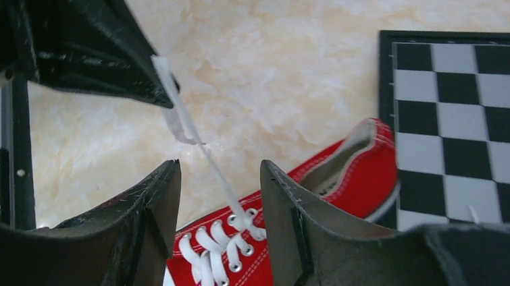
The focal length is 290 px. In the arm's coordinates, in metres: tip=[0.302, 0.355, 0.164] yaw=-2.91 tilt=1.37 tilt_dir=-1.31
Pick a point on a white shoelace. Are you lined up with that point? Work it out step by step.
White shoelace: pixel (209, 272)
Going straight down, the gripper lands at: (238, 205)
Error right in the image ≈ -0.026 m
Error up in the image ≈ -0.045 m
Image right, in the arm's axes = (cos(yaw), sin(yaw)) = (cos(-2.91), sin(-2.91)) = (-0.973, -0.230)
Image up, in the arm's axes = (-sin(yaw), cos(yaw)) = (0.230, -0.973)
Move = error right × image right + error up × image up = -0.026 × (-0.973, -0.230) + (-0.045) × (0.230, -0.973) = (0.015, 0.050) m
Goal = tip + move = (0.302, 0.355) + (0.015, 0.050) = (0.317, 0.405) m
Length of the move = √(0.015² + 0.050²) = 0.052 m
Lined up (within 0.02 m)? 0.052 ≥ 0.02, so no
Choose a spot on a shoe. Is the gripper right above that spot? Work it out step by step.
Shoe: pixel (221, 257)
Going straight down, the gripper lands at: (238, 205)
Error right in the image ≈ -0.017 m
Error up in the image ≈ -0.035 m
Image right, in the arm's axes = (cos(yaw), sin(yaw)) = (cos(-2.91), sin(-2.91)) = (-0.973, -0.230)
Image up, in the arm's axes = (-sin(yaw), cos(yaw)) = (0.230, -0.973)
Move = error right × image right + error up × image up = -0.017 × (-0.973, -0.230) + (-0.035) × (0.230, -0.973) = (0.008, 0.038) m
Goal = tip + move = (0.302, 0.355) + (0.008, 0.038) = (0.310, 0.393) m
Length of the move = √(0.008² + 0.038²) = 0.039 m
Lined up (within 0.02 m)? 0.039 ≥ 0.02, so no
